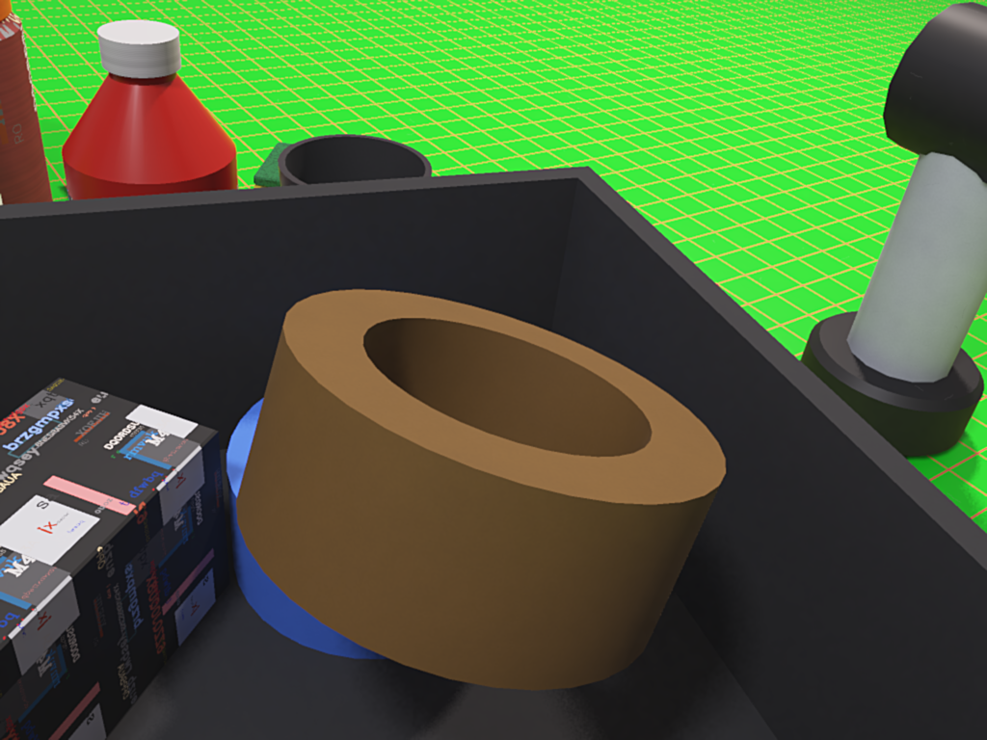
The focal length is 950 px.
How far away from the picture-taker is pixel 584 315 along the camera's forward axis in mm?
411

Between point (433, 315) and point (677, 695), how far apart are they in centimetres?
16.7

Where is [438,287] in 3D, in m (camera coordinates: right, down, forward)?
(-0.024, -0.035, 0.405)

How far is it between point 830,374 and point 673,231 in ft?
0.678

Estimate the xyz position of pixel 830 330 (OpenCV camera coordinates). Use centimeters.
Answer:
(17.3, -2.1, 48.8)

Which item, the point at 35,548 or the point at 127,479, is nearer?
the point at 35,548

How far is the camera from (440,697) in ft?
1.059

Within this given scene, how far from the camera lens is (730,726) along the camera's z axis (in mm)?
326

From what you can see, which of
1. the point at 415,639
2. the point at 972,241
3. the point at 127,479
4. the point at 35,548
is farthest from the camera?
the point at 972,241

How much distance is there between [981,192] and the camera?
0.401m

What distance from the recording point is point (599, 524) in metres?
0.192

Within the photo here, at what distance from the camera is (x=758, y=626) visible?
0.325m

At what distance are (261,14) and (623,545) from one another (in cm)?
86.8

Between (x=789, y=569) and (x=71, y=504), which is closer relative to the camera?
(x=71, y=504)

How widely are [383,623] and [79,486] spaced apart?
13.1 cm

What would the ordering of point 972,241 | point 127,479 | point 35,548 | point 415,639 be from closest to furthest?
point 415,639, point 35,548, point 127,479, point 972,241

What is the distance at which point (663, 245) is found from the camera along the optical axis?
0.357 metres

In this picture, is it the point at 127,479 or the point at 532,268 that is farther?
the point at 532,268

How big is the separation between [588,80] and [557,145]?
0.553 ft

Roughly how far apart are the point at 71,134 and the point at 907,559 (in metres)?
0.344

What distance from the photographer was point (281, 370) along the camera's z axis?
0.213m

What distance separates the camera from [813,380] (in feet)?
0.964

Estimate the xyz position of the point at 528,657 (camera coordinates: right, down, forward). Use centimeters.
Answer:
(0.7, 6.1, 20.2)
